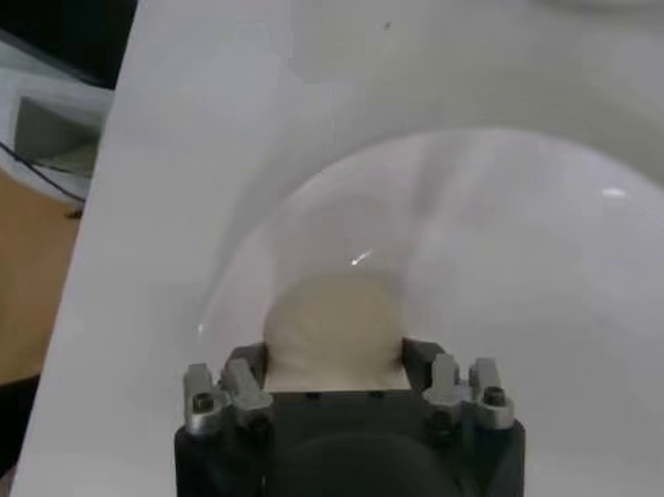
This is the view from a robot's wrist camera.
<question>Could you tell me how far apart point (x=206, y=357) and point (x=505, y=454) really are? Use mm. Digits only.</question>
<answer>169</answer>
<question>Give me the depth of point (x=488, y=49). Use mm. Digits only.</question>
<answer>274</answer>
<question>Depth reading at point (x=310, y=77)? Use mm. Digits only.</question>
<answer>278</answer>
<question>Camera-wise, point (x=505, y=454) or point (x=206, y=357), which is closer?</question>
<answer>point (x=505, y=454)</answer>
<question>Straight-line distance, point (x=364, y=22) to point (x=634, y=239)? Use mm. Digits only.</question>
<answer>202</answer>
